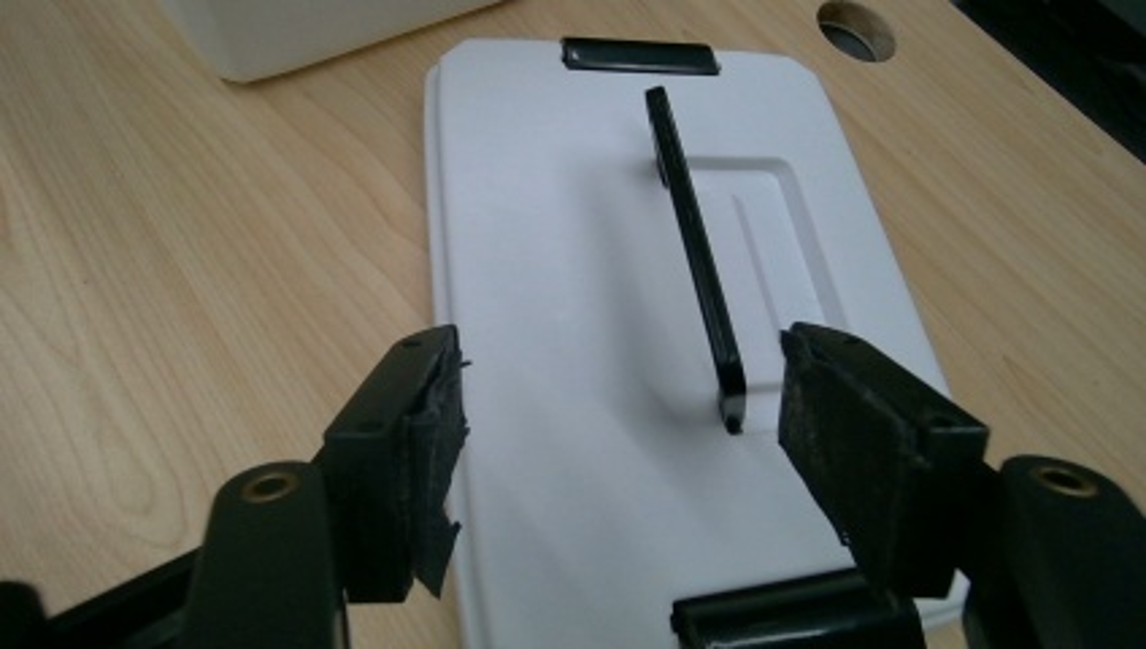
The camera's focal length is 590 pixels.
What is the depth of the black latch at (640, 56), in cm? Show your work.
Physical size ≈ 6.7 cm
Opposite edges: (562, 53), (714, 59)
Apparent size = √((714 - 562)² + (59 - 53)²) = 152 px
Distance from the camera = focal length × physical size / apparent size = 590 × 6.7 / 152 = 26.0 cm
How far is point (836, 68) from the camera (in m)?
0.313
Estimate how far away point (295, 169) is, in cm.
22.4
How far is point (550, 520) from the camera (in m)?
0.165
